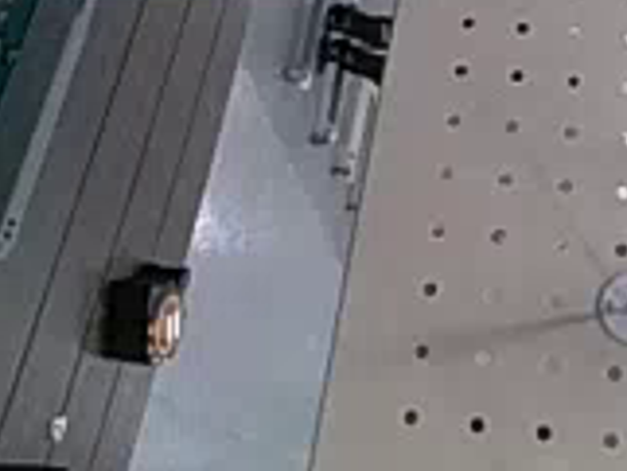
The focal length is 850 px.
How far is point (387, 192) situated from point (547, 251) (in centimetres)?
8.2

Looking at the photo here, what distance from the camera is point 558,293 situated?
0.378 m

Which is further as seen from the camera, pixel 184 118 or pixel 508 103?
pixel 184 118

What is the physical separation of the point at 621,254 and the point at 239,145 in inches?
65.84

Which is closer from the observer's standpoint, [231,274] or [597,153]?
[597,153]

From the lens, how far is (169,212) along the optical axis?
2.885ft

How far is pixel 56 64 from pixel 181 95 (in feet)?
1.692

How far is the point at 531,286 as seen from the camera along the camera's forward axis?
0.382 meters

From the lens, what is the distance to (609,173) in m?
0.392

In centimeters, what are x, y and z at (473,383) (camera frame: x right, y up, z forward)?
(7.1, -6.6, 37.3)

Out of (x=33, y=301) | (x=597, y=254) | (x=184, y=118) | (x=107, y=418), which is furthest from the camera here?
(x=184, y=118)

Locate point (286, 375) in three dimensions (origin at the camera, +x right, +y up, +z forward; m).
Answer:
(-0.060, -0.368, 2.321)

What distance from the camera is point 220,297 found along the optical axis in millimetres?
1943

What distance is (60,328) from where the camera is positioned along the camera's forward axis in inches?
28.37

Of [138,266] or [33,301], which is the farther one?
[138,266]

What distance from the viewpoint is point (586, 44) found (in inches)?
16.36

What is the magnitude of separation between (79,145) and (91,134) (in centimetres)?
1.8

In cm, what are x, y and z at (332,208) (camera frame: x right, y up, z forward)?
(6.7, 8.5, 258.9)

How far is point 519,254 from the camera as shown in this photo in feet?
1.270

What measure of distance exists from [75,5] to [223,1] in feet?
1.962

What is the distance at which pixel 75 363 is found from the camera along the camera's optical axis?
749mm

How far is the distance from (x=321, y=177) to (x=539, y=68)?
2085mm

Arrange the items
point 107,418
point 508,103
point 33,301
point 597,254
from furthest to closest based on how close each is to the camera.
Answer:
point 107,418 → point 33,301 → point 508,103 → point 597,254
